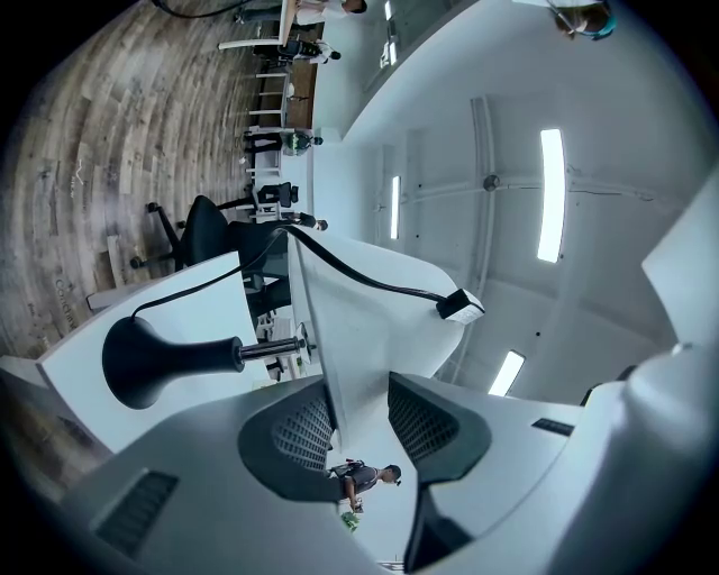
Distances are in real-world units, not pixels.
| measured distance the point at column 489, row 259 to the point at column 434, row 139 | 249cm |
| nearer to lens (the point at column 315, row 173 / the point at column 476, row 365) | the point at column 476, row 365 |
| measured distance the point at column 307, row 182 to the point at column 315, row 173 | 28cm |
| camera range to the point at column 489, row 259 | 217cm |
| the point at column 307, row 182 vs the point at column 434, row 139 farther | the point at column 307, row 182 |
